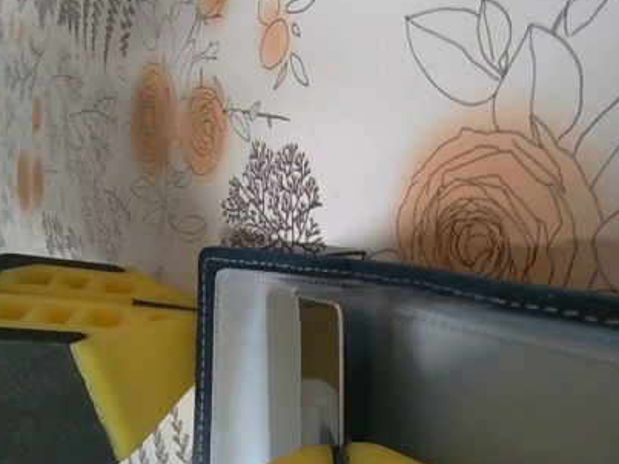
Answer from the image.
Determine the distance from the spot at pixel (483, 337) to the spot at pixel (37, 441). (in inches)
My estimate is 4.7in.
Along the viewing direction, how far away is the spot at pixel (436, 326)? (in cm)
About 9.1cm.
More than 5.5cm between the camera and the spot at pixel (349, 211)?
yes
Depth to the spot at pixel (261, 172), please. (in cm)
15.3cm.
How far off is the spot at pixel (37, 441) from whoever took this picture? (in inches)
I'd say 5.9in.
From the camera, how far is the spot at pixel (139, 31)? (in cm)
Maybe 22.0cm.
